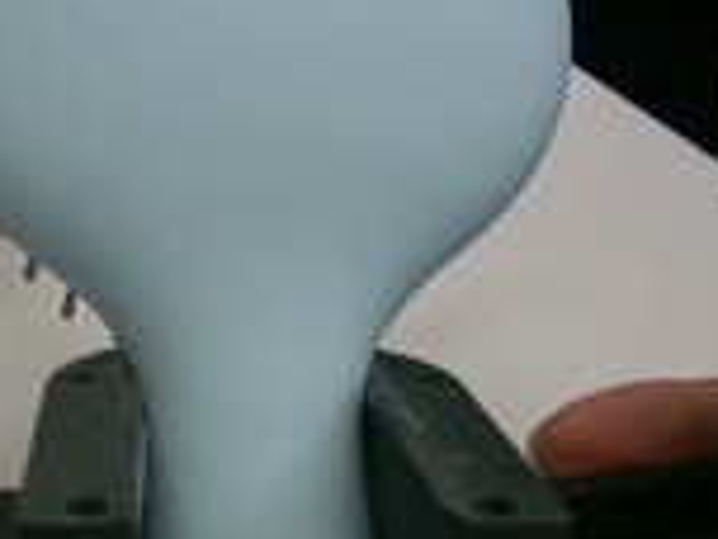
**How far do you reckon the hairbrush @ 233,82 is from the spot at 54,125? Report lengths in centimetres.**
1.6 cm

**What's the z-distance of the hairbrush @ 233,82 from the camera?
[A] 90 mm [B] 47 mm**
[A] 90 mm

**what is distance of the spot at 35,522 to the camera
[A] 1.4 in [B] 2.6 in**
[B] 2.6 in

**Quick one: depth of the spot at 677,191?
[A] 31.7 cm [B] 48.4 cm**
[B] 48.4 cm

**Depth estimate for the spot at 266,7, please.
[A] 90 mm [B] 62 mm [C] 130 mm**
[A] 90 mm

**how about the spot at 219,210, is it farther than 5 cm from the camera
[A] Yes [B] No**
[A] Yes

